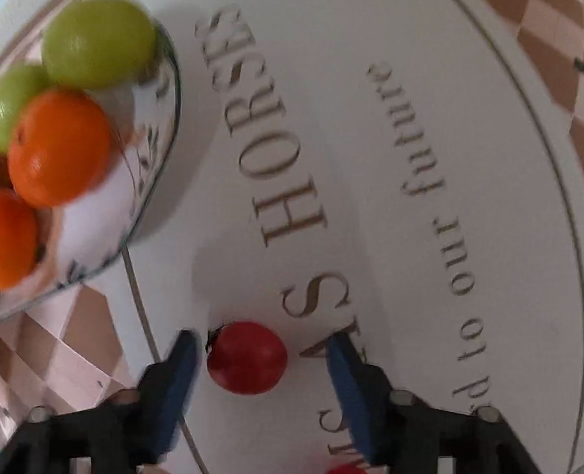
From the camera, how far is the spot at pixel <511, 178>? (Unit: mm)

approximately 123 millimeters

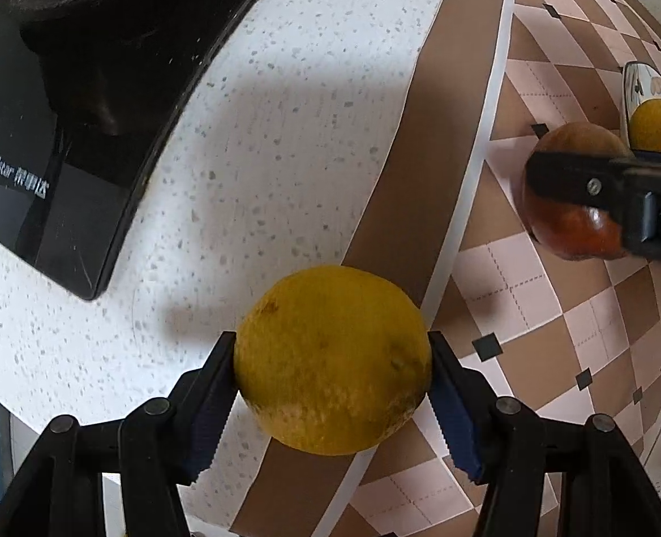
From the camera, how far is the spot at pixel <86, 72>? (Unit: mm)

approximately 123 millimeters

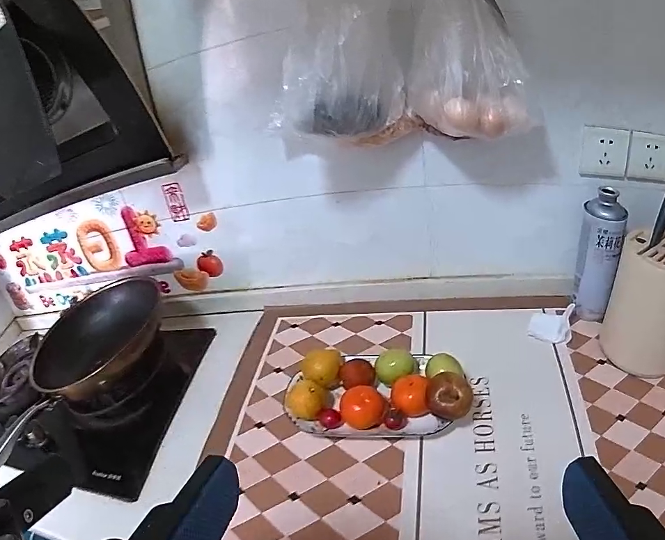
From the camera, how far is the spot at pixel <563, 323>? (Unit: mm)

approximately 659 millimeters

